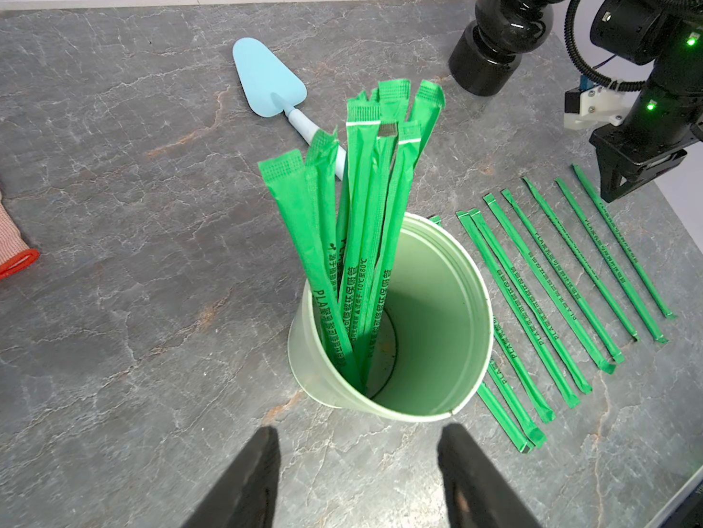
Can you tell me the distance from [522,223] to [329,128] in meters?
0.273

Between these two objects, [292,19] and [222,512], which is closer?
[222,512]

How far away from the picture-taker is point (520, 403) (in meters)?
0.336

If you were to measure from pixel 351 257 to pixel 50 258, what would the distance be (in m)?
0.282

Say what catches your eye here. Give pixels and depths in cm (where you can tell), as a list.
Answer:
- mint-green cup (437, 302)
- loose straws (557, 275): 40.5 cm

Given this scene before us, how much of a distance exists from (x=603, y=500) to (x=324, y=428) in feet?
0.969

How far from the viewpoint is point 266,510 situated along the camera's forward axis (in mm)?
85

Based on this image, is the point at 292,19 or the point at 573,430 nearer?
the point at 573,430

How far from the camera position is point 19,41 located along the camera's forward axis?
13.07 inches

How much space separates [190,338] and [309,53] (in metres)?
0.361

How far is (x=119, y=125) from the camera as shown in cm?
32.9

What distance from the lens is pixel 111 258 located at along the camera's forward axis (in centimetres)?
28.7

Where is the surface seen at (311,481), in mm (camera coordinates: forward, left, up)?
(270, 33, -169)

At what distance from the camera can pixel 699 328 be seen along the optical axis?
0.437m

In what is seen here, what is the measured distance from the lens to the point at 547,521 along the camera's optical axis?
306 mm

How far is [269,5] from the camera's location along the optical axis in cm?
43.3

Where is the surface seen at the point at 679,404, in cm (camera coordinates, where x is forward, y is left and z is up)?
(38.8, -39.8, -15.9)

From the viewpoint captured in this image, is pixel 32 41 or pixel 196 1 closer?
pixel 32 41
